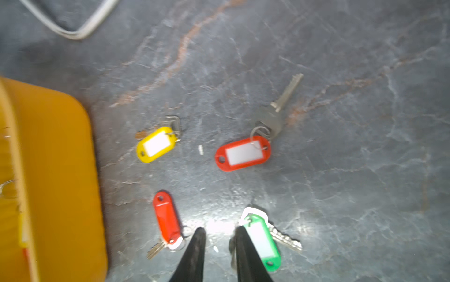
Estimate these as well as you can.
(1) Compared with the jaws, is the yellow storage box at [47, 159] on the left or the right? Answer in a sentence.
Solution: For the yellow storage box, it's left.
(2) How far is the yellow tag at [157, 144] from the end effector fingertips? Tell me briefly.
Solution: 0.098 meters, roughly.
(3) With 0.02 meters more along my pointing direction, would I still be short of the yellow storage box?
Solution: yes
(4) Which direction along each gripper axis, and how far, to get the fingertips on the silver key at [268, 115]? Answer in a sentence.
Solution: Travel 0.037 meters to the right, 0.047 meters up and 0.061 meters forward.
